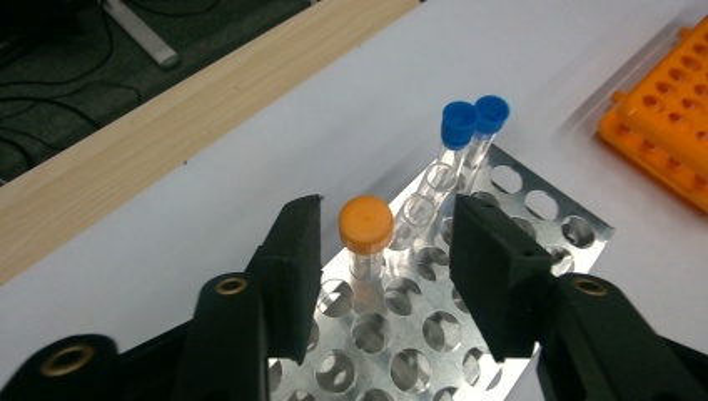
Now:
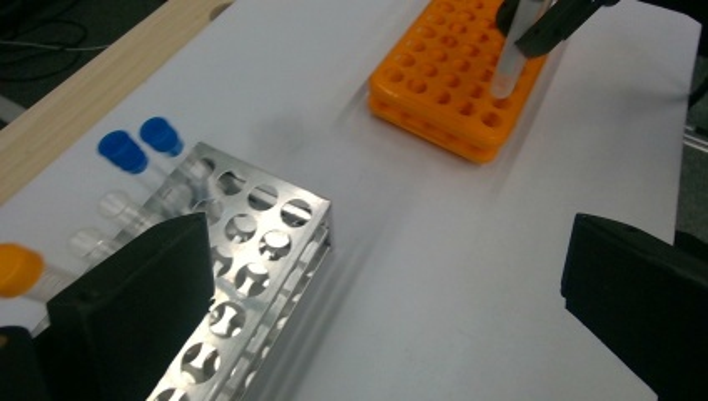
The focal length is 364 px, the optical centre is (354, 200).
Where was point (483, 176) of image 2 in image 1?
out of view
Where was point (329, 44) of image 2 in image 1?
[549, 50]
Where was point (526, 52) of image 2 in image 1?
moved
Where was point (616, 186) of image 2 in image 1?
out of view
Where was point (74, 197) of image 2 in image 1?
[287, 145]
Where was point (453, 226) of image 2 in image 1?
[681, 284]
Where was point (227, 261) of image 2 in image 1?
hidden
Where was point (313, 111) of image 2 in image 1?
[529, 117]
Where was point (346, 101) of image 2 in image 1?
[566, 115]
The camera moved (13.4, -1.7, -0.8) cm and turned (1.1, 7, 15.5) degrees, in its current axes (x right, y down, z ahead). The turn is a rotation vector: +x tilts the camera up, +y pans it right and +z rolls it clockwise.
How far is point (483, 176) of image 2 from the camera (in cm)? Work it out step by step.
In image 1: out of view, so can't triangulate
Depth ≈ 32.4 cm
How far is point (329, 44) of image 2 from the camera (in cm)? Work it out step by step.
In image 1: (549, 50)
Lens distortion: small
With the camera's turn undone = (549, 50) rotated by (-1.1, -7, -15.5) degrees = (452, 27)
Shift in x = 452 - 329 = 123 px
Pixels from centre = 452 - 354 = 98 px
Depth = (focal length × move right - pixels from centre × move ahead) / shift = (364 × 13.4 - 98 × (-0.8)) / 123 = (4877.6 - (-78.4)) / 123 = 4956 / 123 = 40.3 cm
